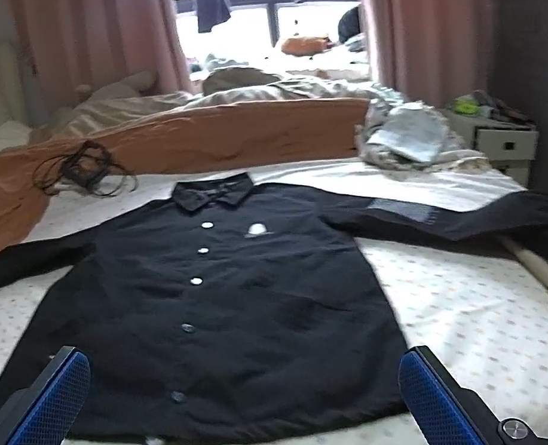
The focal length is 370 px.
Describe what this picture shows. A black button-up jacket or shirt is spread out on a bed with a light patterned sheet, with blue-padded gripper fingers in the foreground and a bright window between pink curtains behind.
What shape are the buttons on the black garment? The buttons are round.
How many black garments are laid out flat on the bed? Just one.
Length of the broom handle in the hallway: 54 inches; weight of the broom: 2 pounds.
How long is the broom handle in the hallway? 54 inches
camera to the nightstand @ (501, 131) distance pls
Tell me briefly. I'd estimate 4.7 feet.
